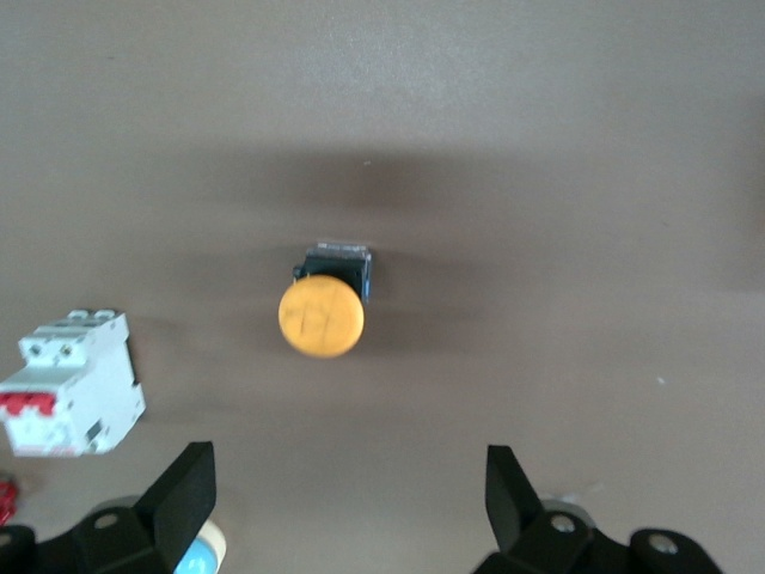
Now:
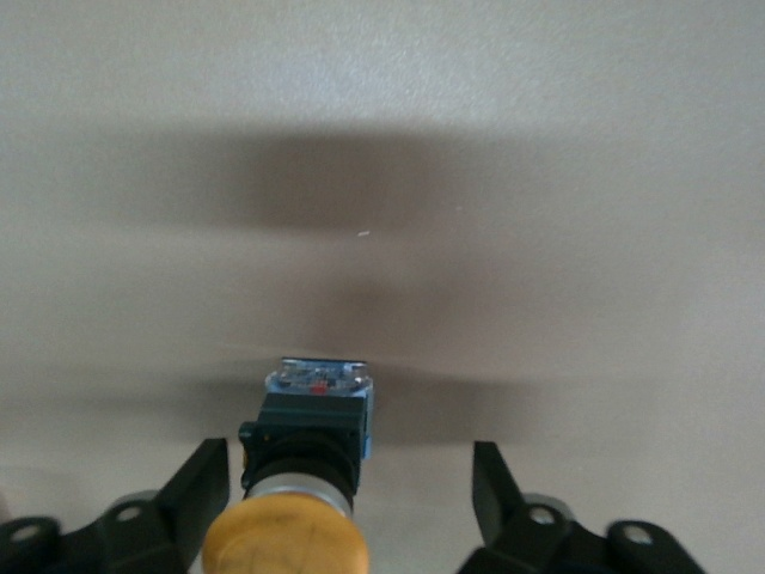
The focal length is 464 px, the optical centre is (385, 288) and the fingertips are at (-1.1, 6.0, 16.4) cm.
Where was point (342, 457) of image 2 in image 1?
[351, 281]
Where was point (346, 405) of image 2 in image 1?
[354, 261]
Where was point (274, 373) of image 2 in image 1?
[311, 248]
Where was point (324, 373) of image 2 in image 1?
[342, 250]
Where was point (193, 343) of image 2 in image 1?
[261, 232]
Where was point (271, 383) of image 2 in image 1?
[310, 252]
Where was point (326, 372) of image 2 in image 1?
[343, 249]
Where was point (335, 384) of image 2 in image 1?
[348, 254]
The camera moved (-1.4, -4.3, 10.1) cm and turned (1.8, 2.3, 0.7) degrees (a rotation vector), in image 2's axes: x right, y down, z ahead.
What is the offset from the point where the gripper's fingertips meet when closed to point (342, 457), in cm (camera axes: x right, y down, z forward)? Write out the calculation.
In image 1: (351, 281)
Lens distortion: small
Corrected for the turn = (351, 281) rotated by (-1.8, -2.3, -0.7) degrees = (332, 296)
Parallax in y = 296 - 457 = -161 px
Pixels from centre = 296 - 288 = 8 px
Depth = (focal length * move down - pixels from centre * move ahead) / parallax = (464 * (-4.3) - 8 * 10.1) / (-161) = (-1995.2 - 80.8) / (-161) = -2076 / (-161) = 12.9 cm
Right of the camera = (x - centre x) * depth / focal length = (342 - 385) * 12.9 / 464 = -1.2 cm
Down from the camera = (y - centre y) * depth / focal length = (457 - 288) * 12.9 / 464 = 4.7 cm
From the fingertips = (right, down, depth) - fingertips = (-1.2, 4.7, 12.9) - (-1.1, 6.0, 16.4) = (-0.1, -1.3, -3.5) cm
Between the fingers? maybe
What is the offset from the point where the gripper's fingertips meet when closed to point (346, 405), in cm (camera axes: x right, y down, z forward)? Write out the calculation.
In image 1: (354, 261)
Lens distortion: small
Corrected for the turn = (354, 261) rotated by (-1.8, -2.3, -0.7) degrees = (335, 276)
Parallax in y = 276 - 405 = -129 px
Pixels from centre = 276 - 288 = -12 px
Depth = (focal length * move down - pixels from centre * move ahead) / parallax = (464 * (-4.3) - (-12) * 10.1) / (-129) = (-1995.2 - (-121.2)) / (-129) = -1874 / (-129) = 14.5 cm
Right of the camera = (x - centre x) * depth / focal length = (346 - 385) * 14.5 / 464 = -1.2 cm
Down from the camera = (y - centre y) * depth / focal length = (405 - 288) * 14.5 / 464 = 3.7 cm
From the fingertips = (right, down, depth) - fingertips = (-1.2, 3.7, 14.5) - (-1.1, 6.0, 16.4) = (-0.1, -2.3, -1.9) cm
Between the fingers? no
